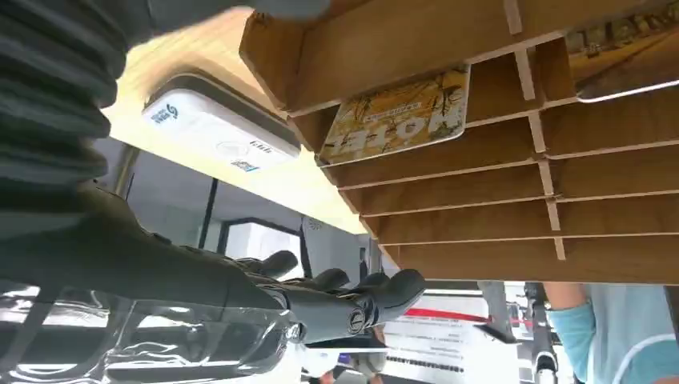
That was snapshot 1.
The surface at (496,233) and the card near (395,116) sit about 10.0cm from each other.
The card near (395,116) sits 12.6cm from the camera.
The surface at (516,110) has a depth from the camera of 13.0cm.
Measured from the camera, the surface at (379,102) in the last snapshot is 13.9cm away.
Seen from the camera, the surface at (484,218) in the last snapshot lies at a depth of 19.4cm.
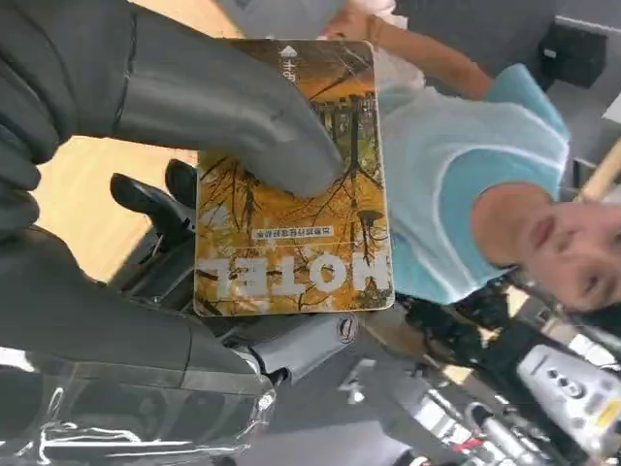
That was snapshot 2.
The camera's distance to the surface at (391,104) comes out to 82.5cm.
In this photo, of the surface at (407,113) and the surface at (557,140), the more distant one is the surface at (407,113).
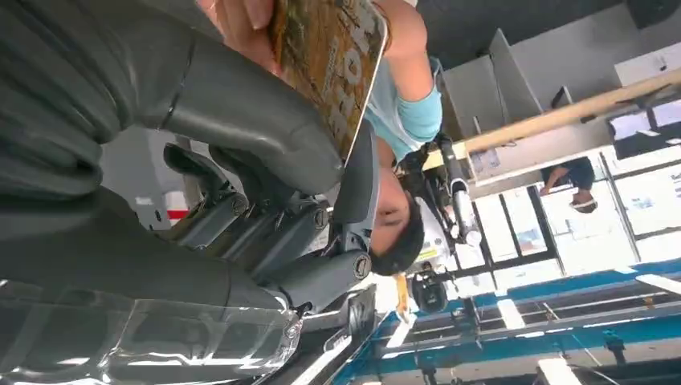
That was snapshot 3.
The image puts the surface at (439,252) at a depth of 193.1cm.
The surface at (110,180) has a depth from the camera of 126.4cm.
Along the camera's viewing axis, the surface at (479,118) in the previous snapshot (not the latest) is 69.5cm out.
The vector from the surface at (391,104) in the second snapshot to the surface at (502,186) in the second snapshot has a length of 28.6cm.
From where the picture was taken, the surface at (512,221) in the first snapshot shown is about 18.5cm away.
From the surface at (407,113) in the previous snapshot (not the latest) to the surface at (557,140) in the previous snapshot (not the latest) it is 25.6cm.
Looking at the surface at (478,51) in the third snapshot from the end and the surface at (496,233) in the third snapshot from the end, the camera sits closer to the surface at (478,51) in the third snapshot from the end.
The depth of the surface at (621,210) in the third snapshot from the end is 16.2cm.
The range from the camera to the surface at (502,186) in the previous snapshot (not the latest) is 65.7cm.
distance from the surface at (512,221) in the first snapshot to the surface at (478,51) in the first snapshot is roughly 10.1cm
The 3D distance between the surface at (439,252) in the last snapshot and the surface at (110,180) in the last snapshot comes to 158.9cm.
